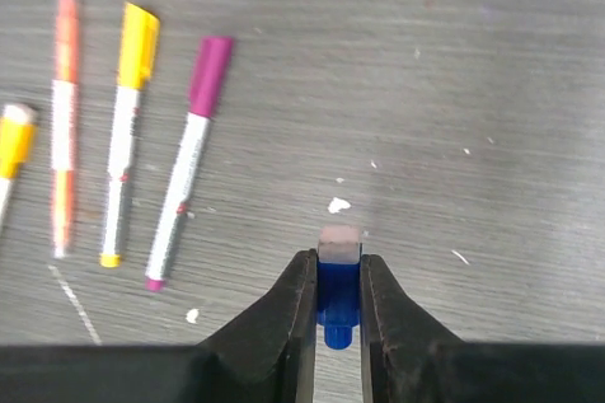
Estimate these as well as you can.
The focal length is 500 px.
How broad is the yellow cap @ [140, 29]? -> 0.017 metres
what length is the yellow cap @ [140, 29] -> 0.039 metres
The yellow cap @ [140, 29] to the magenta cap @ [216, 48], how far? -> 0.043 metres
